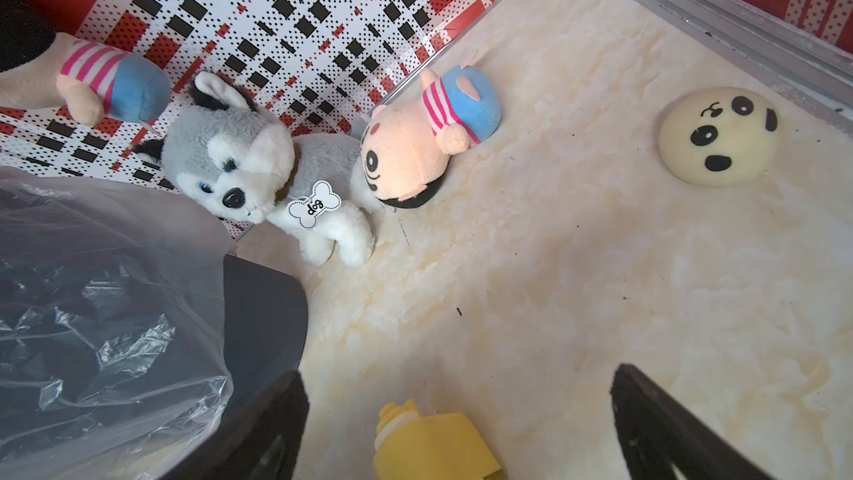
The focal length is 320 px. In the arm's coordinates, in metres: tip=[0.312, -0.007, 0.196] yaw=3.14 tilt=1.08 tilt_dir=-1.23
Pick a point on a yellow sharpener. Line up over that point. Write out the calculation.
Yellow sharpener: at (436, 449)
Where the gripper would land: (592, 403)
Error right in the image ≈ -0.092 m
Error up in the image ≈ -0.027 m
Image right, in the arm's axes = (cos(yaw), sin(yaw)) = (cos(3.14), sin(3.14)) = (-1.000, 0.002)
Image up, in the arm's axes = (-sin(yaw), cos(yaw)) = (-0.002, -1.000)
Move = error right × image right + error up × image up = -0.092 × (-1.000, 0.002) + (-0.027) × (-0.002, -1.000) = (0.092, 0.027) m
New position = tip + move = (0.312, -0.007) + (0.092, 0.027) = (0.404, 0.020) m
Distance to move = √(0.092² + 0.027²) = 0.096 m
Lined up to begin with (within 0.02 m)? 0.096 ≥ 0.02, so no
